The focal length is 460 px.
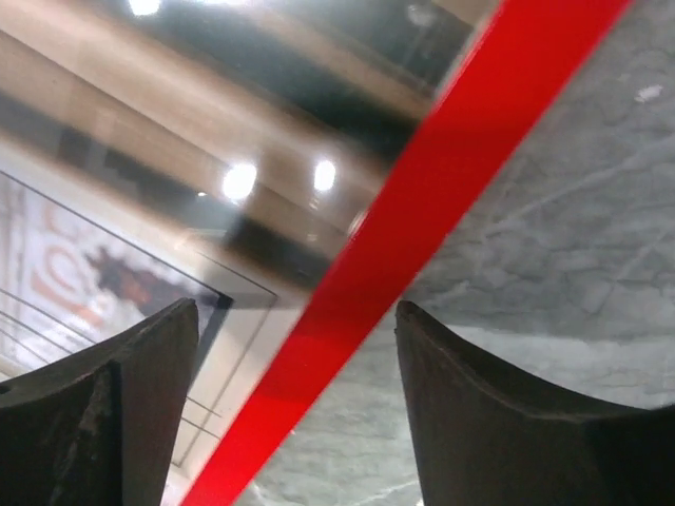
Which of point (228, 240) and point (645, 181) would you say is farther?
point (228, 240)

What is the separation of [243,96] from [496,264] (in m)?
0.087

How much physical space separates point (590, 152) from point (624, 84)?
17 millimetres

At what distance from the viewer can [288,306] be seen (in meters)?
0.152

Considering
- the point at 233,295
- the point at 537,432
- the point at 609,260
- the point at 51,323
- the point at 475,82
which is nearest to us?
the point at 537,432

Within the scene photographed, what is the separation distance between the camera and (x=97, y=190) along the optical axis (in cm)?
14.5

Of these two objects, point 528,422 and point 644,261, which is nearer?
point 528,422

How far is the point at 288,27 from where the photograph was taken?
10.8 centimetres

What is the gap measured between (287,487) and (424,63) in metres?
0.202

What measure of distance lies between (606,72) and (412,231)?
58 mm

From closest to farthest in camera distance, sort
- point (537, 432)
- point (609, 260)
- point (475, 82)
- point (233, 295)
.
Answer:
point (537, 432) → point (475, 82) → point (609, 260) → point (233, 295)

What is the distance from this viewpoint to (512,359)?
15.5cm

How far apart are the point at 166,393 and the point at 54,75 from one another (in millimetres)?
97

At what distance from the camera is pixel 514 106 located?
11.0cm

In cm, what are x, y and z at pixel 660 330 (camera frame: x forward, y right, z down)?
(13.8, 9.5, 2.3)

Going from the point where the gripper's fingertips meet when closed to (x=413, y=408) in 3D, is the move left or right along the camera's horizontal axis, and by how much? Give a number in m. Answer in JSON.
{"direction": "right", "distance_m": 0.034}

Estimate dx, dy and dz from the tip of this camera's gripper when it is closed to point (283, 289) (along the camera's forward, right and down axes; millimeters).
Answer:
(0, -4, -6)

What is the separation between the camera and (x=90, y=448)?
75 mm

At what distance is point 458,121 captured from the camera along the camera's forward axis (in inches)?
4.46

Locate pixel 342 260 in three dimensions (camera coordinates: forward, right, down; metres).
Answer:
(0.139, 0.001, 0.002)

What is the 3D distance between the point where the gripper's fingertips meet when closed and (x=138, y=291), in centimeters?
6.1

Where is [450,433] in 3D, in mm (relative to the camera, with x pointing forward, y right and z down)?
(89, 22, 35)

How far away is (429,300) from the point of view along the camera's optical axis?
14.9cm

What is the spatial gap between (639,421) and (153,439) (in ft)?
0.321

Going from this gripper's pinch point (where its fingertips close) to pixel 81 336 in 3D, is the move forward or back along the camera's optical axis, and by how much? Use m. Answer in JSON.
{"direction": "forward", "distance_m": 0.036}

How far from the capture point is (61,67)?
126 mm

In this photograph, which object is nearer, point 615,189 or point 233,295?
point 615,189
